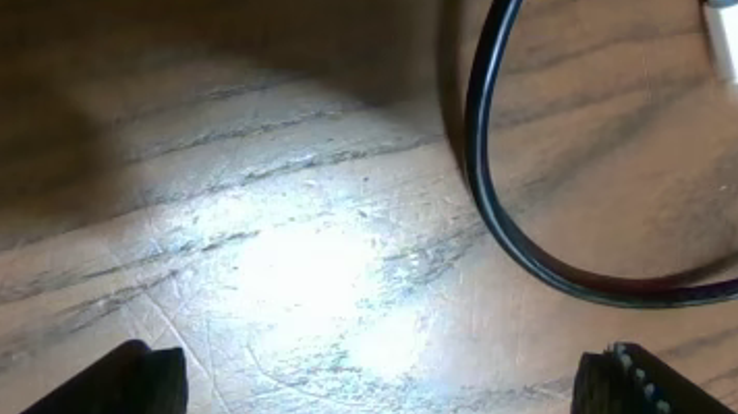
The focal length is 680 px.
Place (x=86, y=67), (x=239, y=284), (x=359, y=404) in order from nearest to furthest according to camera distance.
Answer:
(x=86, y=67) → (x=239, y=284) → (x=359, y=404)

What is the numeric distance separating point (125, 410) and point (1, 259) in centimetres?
4.5

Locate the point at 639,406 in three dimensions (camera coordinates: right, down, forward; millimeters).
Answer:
(33, 24, 83)

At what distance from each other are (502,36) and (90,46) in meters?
0.070

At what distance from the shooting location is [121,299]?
0.125 m

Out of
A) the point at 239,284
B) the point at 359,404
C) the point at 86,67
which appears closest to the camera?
the point at 86,67

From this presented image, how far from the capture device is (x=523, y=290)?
0.501ft

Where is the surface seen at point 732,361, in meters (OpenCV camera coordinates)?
(0.099, 0.042, 0.185)

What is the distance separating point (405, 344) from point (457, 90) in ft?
0.186

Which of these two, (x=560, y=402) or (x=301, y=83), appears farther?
(x=560, y=402)

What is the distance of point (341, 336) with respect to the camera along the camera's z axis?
143 mm

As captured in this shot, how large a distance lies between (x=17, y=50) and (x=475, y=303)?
0.102 metres

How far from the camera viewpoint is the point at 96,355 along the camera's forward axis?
12.8 cm

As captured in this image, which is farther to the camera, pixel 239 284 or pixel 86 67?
pixel 239 284

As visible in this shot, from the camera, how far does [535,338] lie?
160mm

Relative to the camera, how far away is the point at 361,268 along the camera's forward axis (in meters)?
0.137

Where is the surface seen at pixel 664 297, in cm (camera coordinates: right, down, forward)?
(7.2, 2.2, 16.4)

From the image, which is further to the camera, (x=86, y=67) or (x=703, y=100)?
(x=703, y=100)

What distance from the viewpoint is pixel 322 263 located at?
13.4cm

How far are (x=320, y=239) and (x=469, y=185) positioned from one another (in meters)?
0.032

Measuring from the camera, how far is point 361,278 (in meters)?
0.139

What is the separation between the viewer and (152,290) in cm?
12.6

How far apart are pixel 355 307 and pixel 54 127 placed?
0.067 metres
